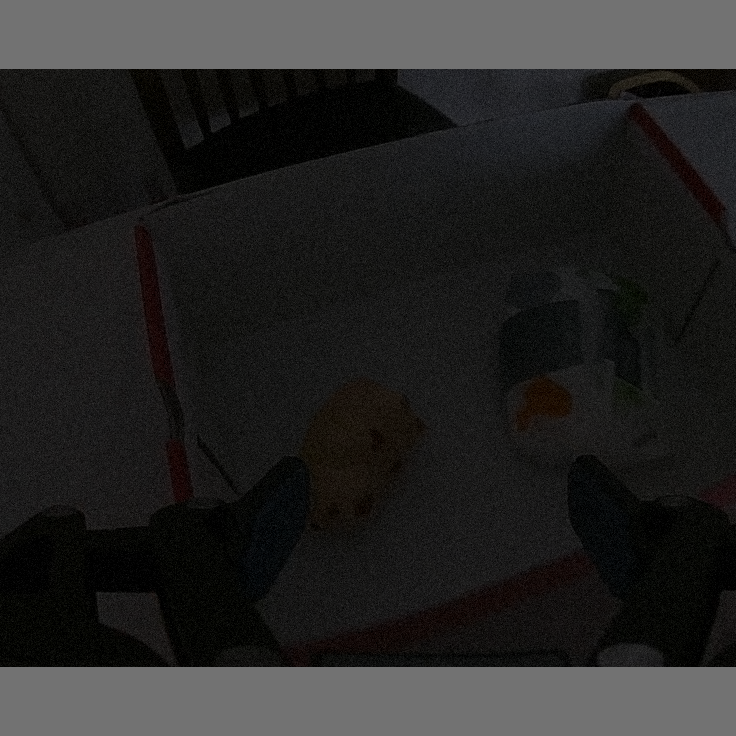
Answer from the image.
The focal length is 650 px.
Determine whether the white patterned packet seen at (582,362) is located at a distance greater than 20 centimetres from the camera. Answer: yes
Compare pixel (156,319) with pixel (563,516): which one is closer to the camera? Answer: pixel (156,319)
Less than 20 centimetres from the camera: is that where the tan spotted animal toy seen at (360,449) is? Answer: no
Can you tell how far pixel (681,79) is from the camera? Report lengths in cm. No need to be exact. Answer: 122 centimetres
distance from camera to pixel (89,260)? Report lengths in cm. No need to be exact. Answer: 44 centimetres
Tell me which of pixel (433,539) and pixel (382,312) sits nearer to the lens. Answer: pixel (433,539)
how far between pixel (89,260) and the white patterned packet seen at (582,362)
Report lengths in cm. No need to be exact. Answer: 34 centimetres
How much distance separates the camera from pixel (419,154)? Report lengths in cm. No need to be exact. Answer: 32 centimetres
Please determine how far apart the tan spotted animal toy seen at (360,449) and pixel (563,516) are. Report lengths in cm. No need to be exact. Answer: 11 centimetres
